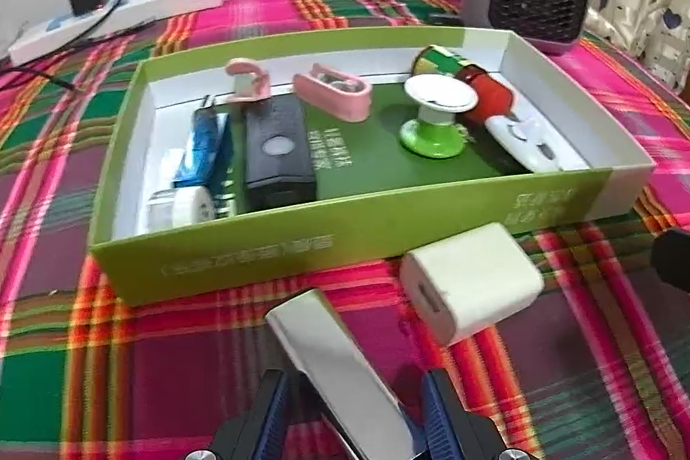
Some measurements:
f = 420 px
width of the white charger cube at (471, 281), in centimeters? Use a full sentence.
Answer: From the image, the width of the white charger cube at (471, 281) is estimated at 4.4 centimetres.
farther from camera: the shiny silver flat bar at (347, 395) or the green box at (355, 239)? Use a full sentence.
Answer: Comparing the shiny silver flat bar at (347, 395) with the green box at (355, 239), the object at greater depth is the green box.
